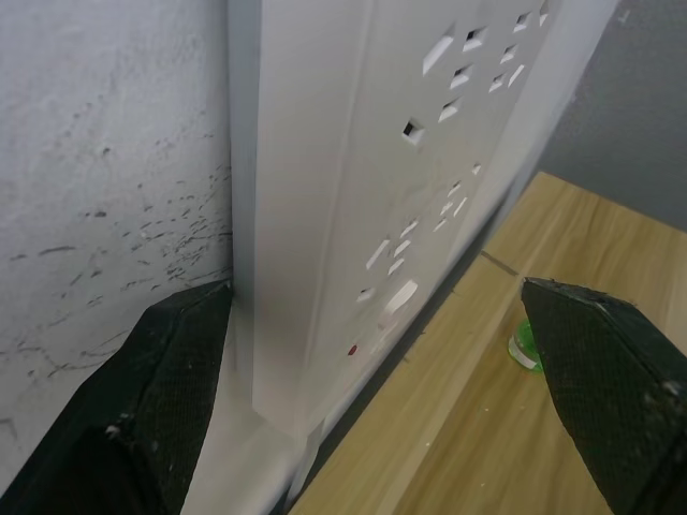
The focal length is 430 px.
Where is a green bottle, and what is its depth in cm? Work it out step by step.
Location: (521, 343)
Opposite edges: (516, 328), (528, 369)
Apparent size = √((528 − 516)² + (369 − 328)²) = 43 px
True size ≈ 3.7 cm
Distance = focal length × true size / apparent size = 430 × 3.7 / 43 = 37.0 cm
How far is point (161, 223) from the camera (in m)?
0.084
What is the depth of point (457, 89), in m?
0.102
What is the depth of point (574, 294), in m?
0.081
